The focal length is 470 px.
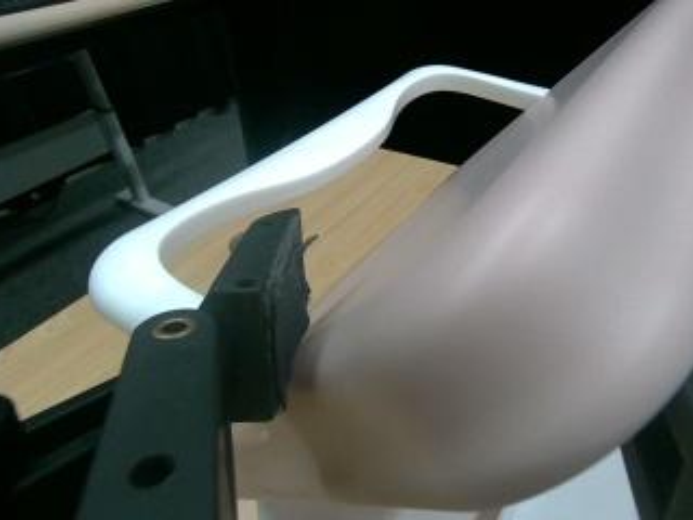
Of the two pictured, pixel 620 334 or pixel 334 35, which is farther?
pixel 334 35

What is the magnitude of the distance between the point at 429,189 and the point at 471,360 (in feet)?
1.662

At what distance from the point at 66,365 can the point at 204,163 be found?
182.8 cm

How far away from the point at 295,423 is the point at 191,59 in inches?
97.79

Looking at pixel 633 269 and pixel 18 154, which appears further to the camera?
pixel 18 154

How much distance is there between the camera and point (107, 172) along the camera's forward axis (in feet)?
7.028

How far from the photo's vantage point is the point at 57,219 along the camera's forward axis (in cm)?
187.0

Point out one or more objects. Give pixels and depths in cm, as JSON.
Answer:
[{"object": "lid", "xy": [564, 315], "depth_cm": 6.1}]

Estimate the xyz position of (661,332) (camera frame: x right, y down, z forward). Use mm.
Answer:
(41, 10, 59)

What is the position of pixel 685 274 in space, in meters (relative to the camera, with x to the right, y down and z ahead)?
(0.048, 0.002, 0.063)

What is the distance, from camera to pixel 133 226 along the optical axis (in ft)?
5.843

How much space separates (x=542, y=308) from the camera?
61mm

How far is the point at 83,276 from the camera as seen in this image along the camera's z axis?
1.581 meters

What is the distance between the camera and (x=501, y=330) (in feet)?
0.205

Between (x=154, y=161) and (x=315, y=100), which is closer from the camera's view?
(x=315, y=100)

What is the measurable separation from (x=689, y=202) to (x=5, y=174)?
1.881m

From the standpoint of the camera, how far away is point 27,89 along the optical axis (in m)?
1.645

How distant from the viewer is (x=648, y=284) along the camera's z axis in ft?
0.202
